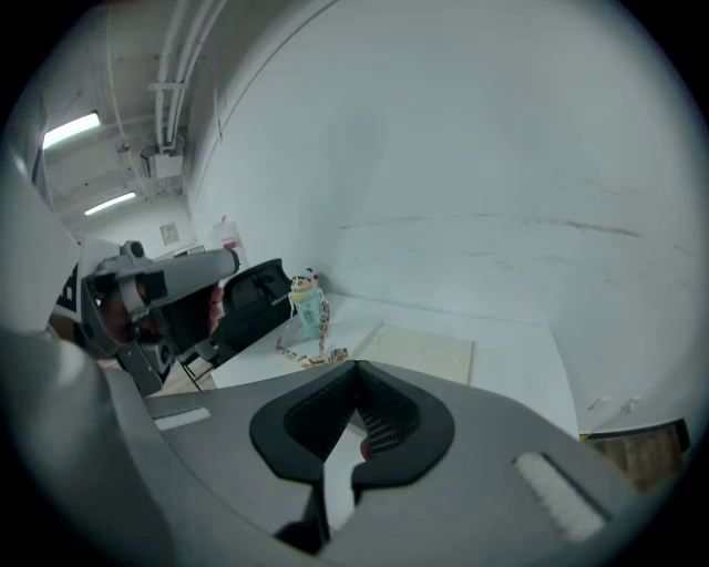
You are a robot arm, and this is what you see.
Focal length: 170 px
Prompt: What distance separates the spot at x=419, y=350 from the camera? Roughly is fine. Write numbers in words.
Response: thirty-three centimetres

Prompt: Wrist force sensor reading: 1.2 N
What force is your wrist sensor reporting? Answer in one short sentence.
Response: My wrist force sensor reads 1.2 N.

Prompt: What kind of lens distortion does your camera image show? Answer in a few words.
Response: Fisheye distortion with dark corners.

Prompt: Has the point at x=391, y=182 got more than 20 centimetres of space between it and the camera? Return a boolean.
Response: true

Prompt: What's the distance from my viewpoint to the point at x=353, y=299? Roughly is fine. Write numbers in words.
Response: seventy-four centimetres

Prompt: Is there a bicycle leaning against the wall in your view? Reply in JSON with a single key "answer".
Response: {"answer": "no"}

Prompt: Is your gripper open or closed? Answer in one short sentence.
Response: The gripper's fingertips are together at the front, so it looks closed.

